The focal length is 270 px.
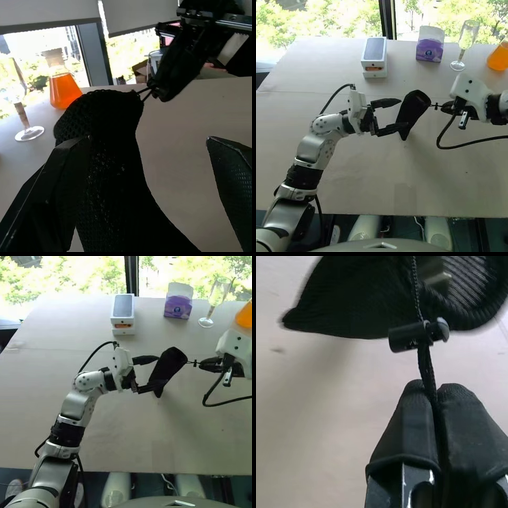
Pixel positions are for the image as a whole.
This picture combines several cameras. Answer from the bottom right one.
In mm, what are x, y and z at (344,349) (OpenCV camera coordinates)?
(-31, -27, 228)

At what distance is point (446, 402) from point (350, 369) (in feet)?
0.513

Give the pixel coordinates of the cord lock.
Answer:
(421, 334)

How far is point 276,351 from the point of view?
218 millimetres

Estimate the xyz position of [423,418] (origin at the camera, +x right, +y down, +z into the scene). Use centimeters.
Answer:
(1.0, 0.9, 6.7)

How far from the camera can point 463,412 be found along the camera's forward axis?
0.068 metres

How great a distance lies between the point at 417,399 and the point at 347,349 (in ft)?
0.529

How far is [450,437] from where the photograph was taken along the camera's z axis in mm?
63

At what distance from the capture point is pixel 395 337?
9.0cm

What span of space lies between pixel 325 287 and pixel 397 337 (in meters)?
0.077

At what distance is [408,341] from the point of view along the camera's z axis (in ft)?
0.290

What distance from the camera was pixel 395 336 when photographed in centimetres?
9.0

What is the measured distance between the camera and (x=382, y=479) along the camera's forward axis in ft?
0.200

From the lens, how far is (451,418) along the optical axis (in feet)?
0.220
